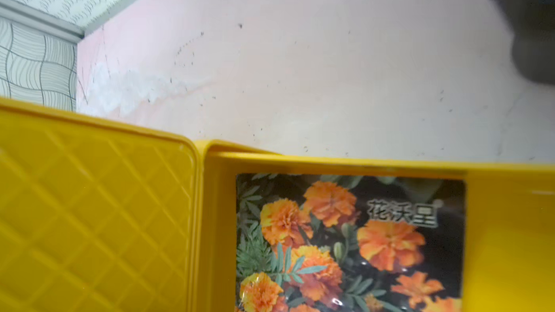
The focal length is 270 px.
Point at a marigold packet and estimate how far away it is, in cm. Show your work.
Pixel: (351, 246)
Edges: (235, 299), (460, 305)
Size in the image = √((460 − 235)² + (305 − 299)²) = 225 px
Real size ≈ 11.0 cm
Depth = focal length × real size ÷ size in the image = 270 × 11.0 ÷ 225 = 13.2 cm
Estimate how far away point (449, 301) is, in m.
0.111
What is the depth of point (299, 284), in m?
0.142
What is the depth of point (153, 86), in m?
0.393
